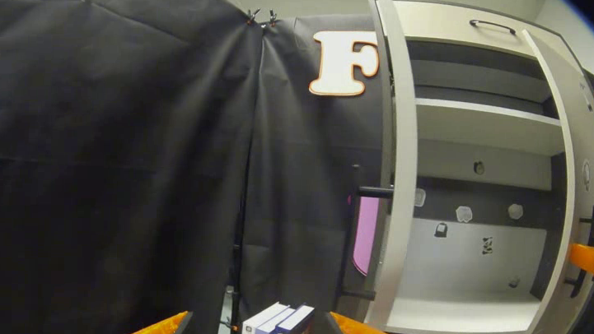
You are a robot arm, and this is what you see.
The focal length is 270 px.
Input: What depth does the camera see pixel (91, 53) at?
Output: 33.7 cm
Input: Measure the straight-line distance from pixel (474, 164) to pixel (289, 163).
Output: 55.9 cm
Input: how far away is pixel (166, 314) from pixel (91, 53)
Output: 73.7 cm
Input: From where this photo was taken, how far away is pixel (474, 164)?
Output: 59.2 cm
